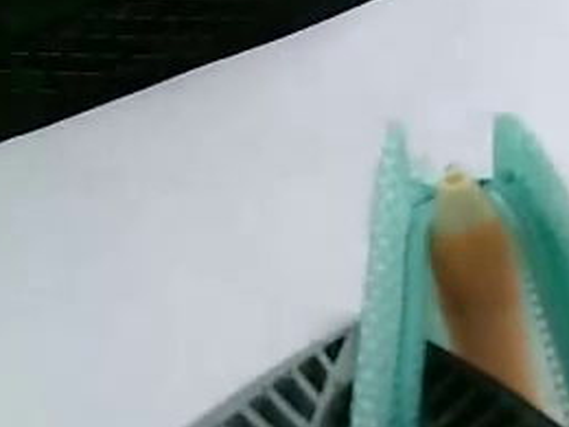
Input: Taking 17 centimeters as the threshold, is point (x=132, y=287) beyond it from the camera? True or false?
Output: true
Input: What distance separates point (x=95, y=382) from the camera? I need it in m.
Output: approximately 0.364 meters
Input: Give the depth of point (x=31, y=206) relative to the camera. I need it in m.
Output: approximately 0.415 meters
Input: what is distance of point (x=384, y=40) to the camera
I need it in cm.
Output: approximately 42.3 centimeters
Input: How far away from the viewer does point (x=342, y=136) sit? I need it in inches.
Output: approximately 15.6 inches
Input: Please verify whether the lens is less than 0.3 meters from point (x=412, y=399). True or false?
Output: true
